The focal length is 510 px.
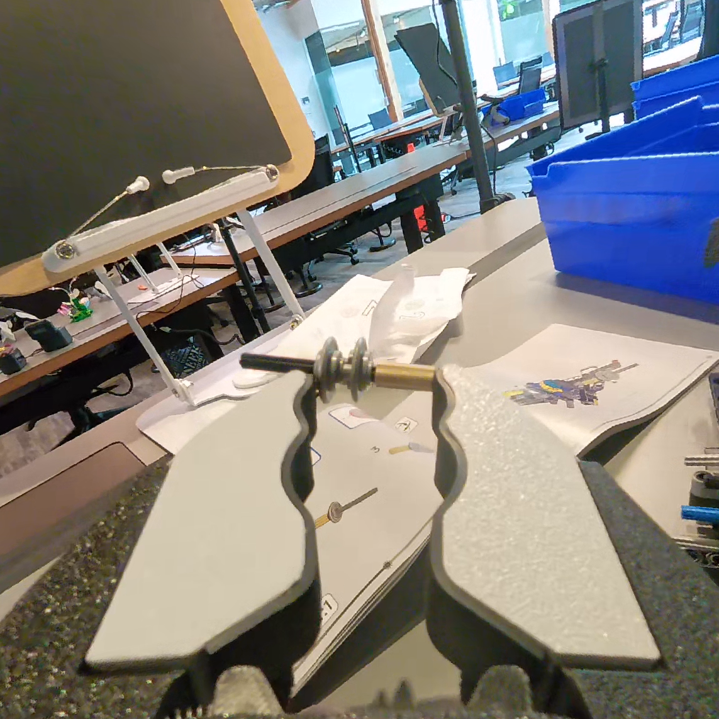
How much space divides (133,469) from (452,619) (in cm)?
39.1

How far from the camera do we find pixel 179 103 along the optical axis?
18.32 inches

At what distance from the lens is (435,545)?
0.075m

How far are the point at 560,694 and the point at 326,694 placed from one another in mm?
159

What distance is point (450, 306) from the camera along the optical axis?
456 millimetres

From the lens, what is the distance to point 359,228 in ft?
6.957

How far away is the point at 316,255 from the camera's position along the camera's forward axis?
6.466ft

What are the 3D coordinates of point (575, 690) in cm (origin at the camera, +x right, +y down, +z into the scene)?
(2.5, 3.9, 5.4)

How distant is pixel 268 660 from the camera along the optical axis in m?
0.068

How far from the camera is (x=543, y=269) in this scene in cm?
52.6

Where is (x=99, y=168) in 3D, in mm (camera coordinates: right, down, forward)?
(-204, -146, 427)

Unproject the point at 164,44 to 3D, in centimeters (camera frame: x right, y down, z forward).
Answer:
(-16.2, -26.0, 46.5)

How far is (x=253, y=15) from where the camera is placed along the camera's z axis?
20.07 inches

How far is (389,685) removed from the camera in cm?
17.9
